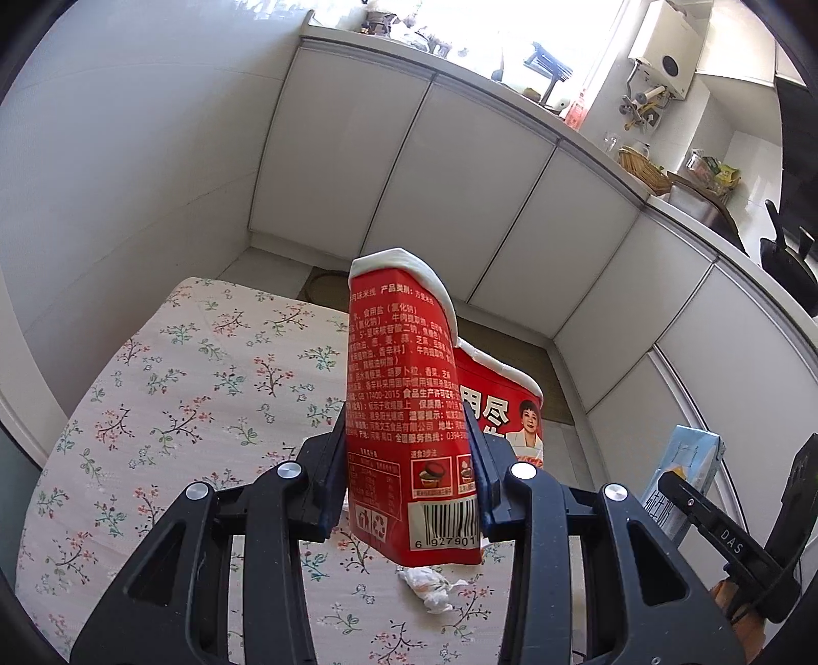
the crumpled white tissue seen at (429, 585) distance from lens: 0.22 metres
